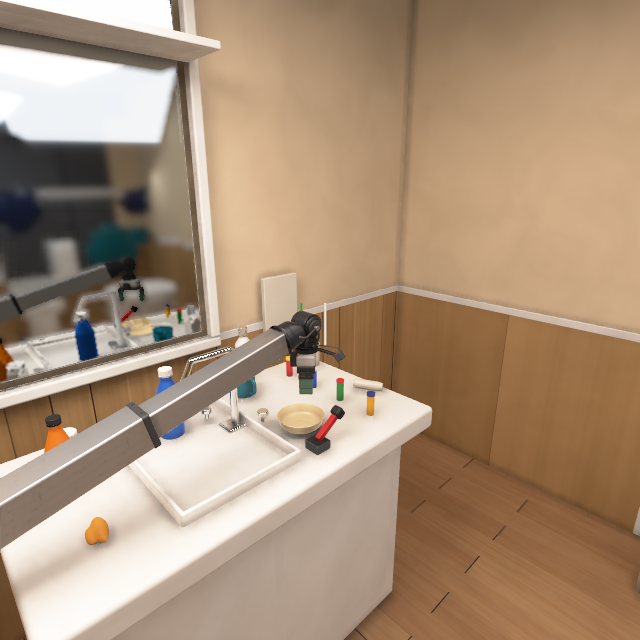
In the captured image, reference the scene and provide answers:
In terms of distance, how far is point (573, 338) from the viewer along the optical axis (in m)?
2.073

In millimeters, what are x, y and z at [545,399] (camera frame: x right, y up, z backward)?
(1159, -409, -2234)

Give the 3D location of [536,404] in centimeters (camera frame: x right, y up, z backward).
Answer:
(113.3, -44.2, -227.4)

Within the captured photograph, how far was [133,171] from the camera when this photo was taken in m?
1.476

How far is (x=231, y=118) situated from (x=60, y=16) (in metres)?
0.714

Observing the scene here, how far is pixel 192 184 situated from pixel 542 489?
7.631ft

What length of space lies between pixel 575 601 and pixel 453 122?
225.4cm

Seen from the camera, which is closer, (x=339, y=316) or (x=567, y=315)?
(x=567, y=315)

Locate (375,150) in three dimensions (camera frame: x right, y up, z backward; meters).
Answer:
(0.301, 0.919, -2.355)

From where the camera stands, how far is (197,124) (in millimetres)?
1582

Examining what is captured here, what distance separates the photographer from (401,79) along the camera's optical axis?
93.45 inches

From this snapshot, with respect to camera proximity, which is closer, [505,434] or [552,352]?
[552,352]

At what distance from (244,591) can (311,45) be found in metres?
2.090

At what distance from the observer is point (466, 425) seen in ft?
8.578

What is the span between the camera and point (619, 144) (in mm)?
1795

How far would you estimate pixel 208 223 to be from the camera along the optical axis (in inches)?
66.88

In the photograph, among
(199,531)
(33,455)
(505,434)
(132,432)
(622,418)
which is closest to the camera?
(132,432)

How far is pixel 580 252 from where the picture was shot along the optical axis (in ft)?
6.509

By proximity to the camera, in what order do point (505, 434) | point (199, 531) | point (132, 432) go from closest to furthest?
point (132, 432) < point (199, 531) < point (505, 434)

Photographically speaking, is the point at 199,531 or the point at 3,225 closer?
the point at 199,531

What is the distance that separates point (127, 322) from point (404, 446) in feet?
6.158

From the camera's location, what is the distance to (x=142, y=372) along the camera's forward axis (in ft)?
5.576

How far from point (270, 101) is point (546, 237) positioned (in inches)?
55.76
